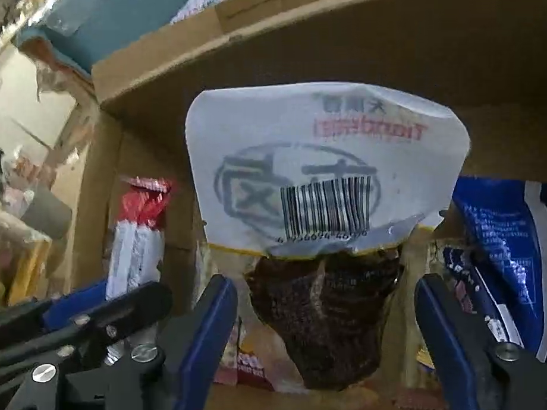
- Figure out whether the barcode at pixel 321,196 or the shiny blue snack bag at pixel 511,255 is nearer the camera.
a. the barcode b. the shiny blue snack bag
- a
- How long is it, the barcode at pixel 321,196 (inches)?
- 1.0 in
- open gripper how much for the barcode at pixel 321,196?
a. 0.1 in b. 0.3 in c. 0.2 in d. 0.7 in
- d
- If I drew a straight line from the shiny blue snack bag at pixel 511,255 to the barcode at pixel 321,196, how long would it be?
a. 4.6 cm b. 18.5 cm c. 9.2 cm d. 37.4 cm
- c
